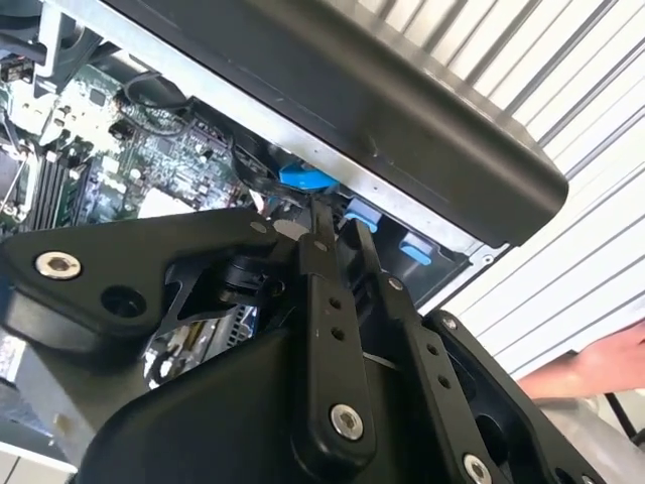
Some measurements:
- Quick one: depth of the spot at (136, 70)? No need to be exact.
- 31cm
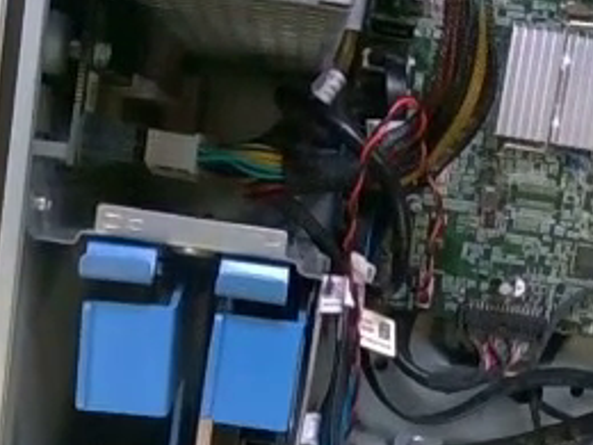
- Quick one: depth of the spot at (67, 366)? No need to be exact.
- 26cm
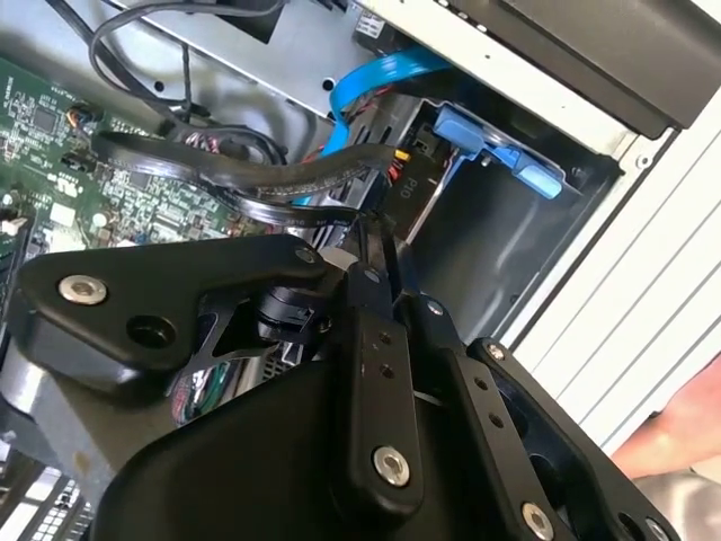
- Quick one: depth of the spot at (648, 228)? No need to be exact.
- 32cm
